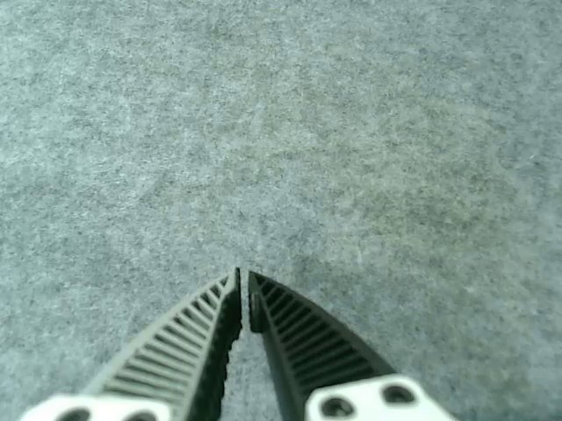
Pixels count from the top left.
[request] How far into the scene is the grey tabletop at 351,132, counting from the camera? No need to be exact.
[reply] Around 198 millimetres.
[request] For this image, determine the depth of the spot at 72,259. No need to be exact.
[reply] Around 185 millimetres.
[request] Estimate depth: the spot at 18,51. No need to be exact.
[reply] Around 207 millimetres.
[request] I want to know how far the spot at 441,50 is from the camera. No need to be exact.
[reply] Around 207 millimetres.
[request] Say the depth of the spot at 386,58. No need to be exact.
[reply] Around 207 millimetres.
[request] Range to the spot at 428,105? No need to be exact.
[reply] Around 201 millimetres.
[request] How far does the spot at 234,217 sit from the grey tabletop at 351,132? No need to be exact.
[reply] Around 72 millimetres.
